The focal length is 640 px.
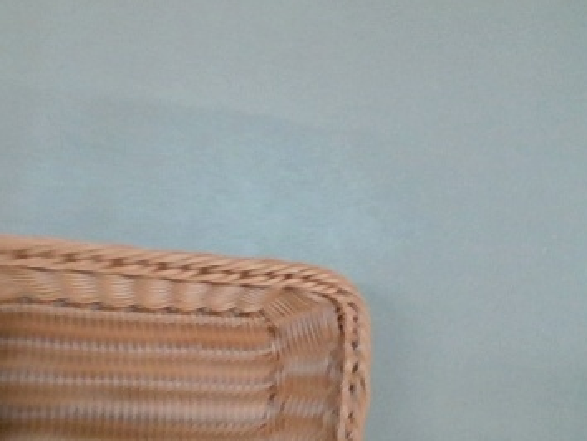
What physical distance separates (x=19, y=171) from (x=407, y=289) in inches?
10.10

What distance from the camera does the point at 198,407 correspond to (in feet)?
1.262

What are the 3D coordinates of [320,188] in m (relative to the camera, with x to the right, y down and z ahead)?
(0.017, -0.021, 0.420)

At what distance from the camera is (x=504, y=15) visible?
0.464 meters

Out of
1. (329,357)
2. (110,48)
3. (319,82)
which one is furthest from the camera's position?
(319,82)

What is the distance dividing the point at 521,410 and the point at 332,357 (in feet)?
0.554

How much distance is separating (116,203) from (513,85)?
28.4 centimetres

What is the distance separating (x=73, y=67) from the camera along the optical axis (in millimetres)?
382

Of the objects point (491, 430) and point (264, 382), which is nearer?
point (264, 382)

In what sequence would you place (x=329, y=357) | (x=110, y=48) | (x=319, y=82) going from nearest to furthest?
(x=329, y=357) → (x=110, y=48) → (x=319, y=82)

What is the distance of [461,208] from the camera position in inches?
17.53

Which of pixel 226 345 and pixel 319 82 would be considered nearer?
pixel 226 345

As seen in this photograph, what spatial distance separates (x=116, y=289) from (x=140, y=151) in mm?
89

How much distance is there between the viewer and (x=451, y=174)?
0.445 metres

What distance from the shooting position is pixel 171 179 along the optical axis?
39.4 cm

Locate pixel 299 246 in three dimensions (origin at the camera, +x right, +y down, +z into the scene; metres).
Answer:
(0.003, 0.017, 0.414)

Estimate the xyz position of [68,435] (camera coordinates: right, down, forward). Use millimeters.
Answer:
(-132, 126, 364)

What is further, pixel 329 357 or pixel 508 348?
pixel 508 348

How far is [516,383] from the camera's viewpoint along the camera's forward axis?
1.470ft

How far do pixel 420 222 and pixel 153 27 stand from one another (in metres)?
0.214

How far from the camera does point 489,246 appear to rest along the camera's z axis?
1.474 ft

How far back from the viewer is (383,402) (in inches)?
16.60

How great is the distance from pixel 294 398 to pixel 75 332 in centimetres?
13.5
